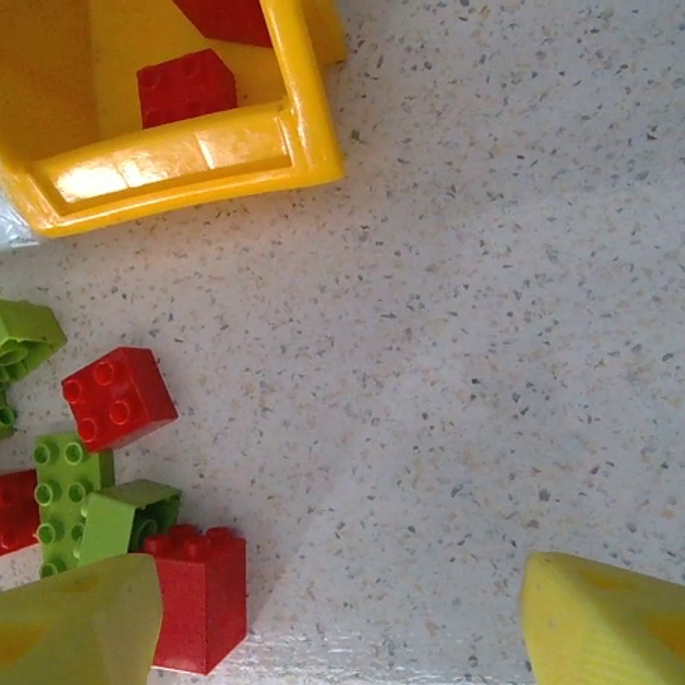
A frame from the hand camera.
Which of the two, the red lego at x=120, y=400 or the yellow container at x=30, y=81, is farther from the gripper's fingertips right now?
The yellow container.
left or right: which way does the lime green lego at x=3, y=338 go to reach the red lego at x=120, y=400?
Right.
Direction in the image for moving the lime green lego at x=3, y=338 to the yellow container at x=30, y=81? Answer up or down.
Up.
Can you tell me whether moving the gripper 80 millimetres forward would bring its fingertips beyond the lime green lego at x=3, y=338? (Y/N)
N.
